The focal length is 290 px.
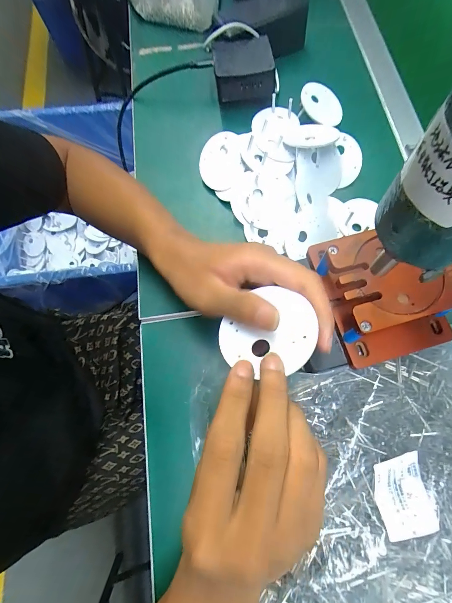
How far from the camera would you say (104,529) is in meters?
0.794

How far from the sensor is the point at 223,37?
39.4 cm

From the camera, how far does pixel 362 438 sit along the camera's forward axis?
22.4 cm

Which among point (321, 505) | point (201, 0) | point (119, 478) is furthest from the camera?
point (201, 0)

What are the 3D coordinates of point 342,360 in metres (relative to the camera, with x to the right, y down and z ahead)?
(0.096, 0.049, 0.222)

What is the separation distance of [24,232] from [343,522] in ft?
2.888

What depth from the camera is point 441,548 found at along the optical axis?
0.193 m

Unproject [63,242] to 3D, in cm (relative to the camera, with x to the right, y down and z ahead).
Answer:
(-41.0, -14.2, 79.2)

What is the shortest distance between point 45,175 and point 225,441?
1.152 ft

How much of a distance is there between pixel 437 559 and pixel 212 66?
0.555 m

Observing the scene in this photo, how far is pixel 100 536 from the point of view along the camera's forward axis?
779 mm

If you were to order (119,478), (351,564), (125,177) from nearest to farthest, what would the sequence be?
(351,564)
(125,177)
(119,478)

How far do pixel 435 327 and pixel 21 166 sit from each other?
16.93 inches

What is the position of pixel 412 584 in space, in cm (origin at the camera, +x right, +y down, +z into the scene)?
(14.4, 21.9, 19.2)

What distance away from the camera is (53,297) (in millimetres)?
580

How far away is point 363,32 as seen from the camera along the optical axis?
528 mm

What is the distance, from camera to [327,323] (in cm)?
17.3

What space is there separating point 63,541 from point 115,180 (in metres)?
0.922

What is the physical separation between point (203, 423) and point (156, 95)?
0.437 metres

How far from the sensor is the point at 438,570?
0.627 ft

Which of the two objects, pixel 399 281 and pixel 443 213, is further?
pixel 399 281

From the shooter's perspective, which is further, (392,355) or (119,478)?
(119,478)

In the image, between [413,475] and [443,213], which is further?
[413,475]
